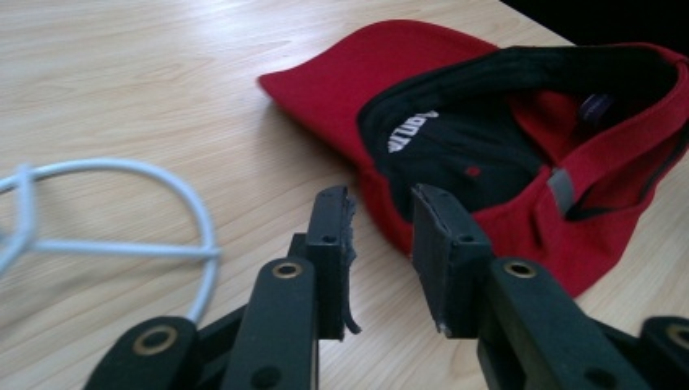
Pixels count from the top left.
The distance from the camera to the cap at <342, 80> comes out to 0.267 metres.
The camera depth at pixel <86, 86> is 0.241 metres.
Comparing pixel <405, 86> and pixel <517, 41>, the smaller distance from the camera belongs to pixel <405, 86>.
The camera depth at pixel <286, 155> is 0.232 metres.
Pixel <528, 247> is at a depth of 0.140 metres.
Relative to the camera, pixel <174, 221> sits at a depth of 0.189 metres.
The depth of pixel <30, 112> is 0.220 metres.
